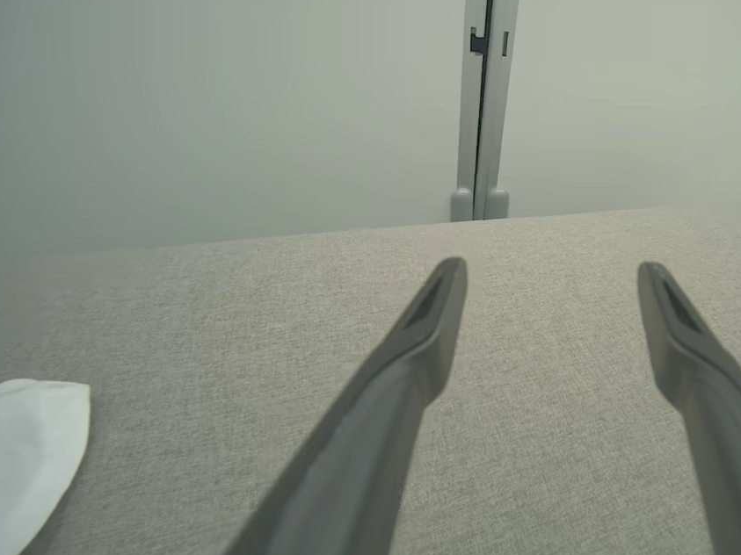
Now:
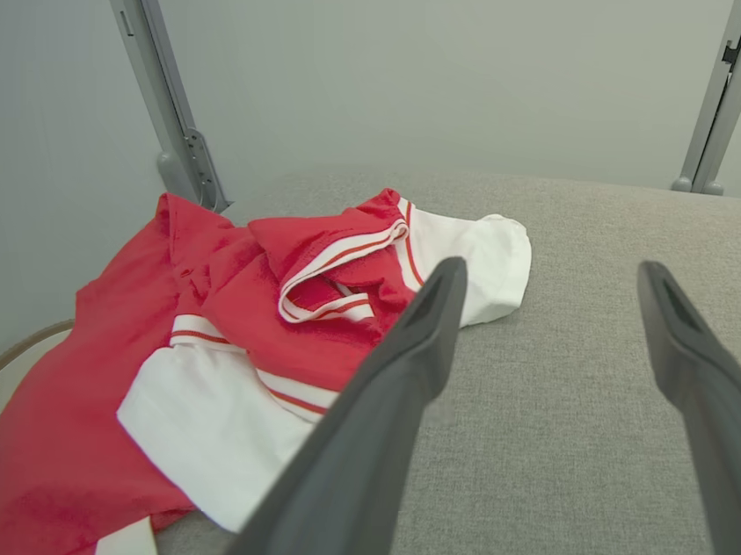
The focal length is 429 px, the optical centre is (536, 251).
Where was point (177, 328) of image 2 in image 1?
out of view
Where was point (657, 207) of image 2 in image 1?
[374, 267]
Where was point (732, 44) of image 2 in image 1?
[478, 31]
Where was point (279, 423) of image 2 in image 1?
out of view
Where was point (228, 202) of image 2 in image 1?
out of view
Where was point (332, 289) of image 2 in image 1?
out of view
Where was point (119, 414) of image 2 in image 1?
out of view
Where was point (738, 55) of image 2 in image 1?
[488, 44]
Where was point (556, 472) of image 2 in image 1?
out of view
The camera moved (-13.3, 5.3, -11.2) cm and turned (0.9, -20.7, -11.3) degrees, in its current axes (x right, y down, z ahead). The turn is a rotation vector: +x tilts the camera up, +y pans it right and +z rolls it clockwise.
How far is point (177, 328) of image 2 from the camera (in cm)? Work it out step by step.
Same point in image 1: out of view, so can't triangulate
Estimated depth: about 24.6 cm
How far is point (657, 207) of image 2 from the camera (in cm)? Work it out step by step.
Same point in image 1: (374, 267)
Lens distortion: small
Without the rotation = (374, 267) rotated by (-0.9, 20.7, 11.3) degrees = (535, 257)
Parallax in x = 535 - 657 = -122 px
Pixels from centre = 535 - 536 = -1 px
Depth = (focal length * move right - pixels from centre * move ahead) / parallax = (429 * (-13.3) - (-1) * (-11.2)) / (-122) = (-5705.7 - 11.2) / (-122) = -5716.9 / (-122) = 46.9 cm
